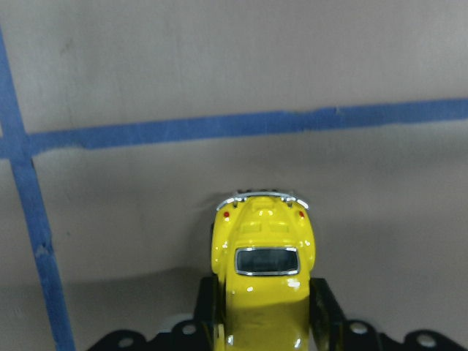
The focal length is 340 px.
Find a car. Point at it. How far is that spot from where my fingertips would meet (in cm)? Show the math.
Where the fingertips would meet: pixel (262, 298), depth ≈ 16.0 cm
Car: pixel (262, 240), depth ≈ 13.9 cm
Ahead = object depth - fingertip depth = 13.9 - 16.0 = -2.1 cm
Right of the fingertips ≈ -0.2 cm
Down from the fingertips ≈ -3.1 cm
Straight-line distance = √(ahead² + right² + down²) = √((-2.1)² + (-0.2)² + (-3.1)²) = 3.7 cm
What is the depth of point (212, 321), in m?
0.12
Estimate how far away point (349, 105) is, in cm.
15.7
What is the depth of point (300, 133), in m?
0.16
